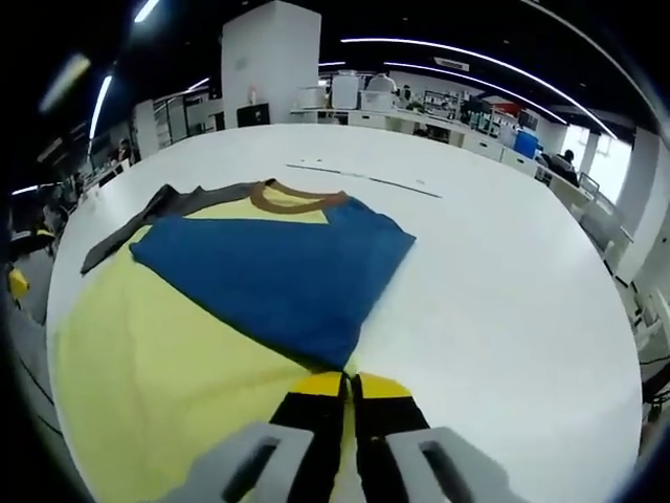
> Check whether the distance from the camera to pixel 519,247 is below 100 millimetres.
nope
> is the camera less than 80 millimetres away from pixel 335,298
nope
> Give an estimate of the distance between pixel 335,298 and pixel 418,96. Roughly is fine.
6713 millimetres
> Distance between pixel 228,356 and pixel 164,350 please
Roughly is fine.
58 millimetres
> In the actual world, pixel 462,216 is how far from pixel 377,293? Roughly is fine.
199 millimetres
> What's the camera depth reading for pixel 228,356? Roughly is fine.
121 millimetres
> Figure out whether pixel 418,96 or pixel 377,293 is nearer the camera.
pixel 377,293
